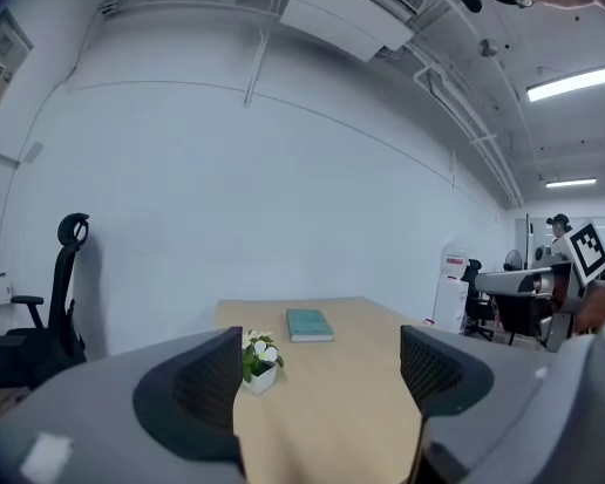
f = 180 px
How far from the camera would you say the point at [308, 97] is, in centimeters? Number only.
113.0

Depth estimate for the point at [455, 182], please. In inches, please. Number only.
72.6

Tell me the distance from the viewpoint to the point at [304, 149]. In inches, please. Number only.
44.5

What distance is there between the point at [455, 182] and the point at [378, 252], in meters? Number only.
1.782

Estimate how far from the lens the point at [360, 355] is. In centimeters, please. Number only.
50.6

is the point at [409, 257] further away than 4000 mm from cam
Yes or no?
No

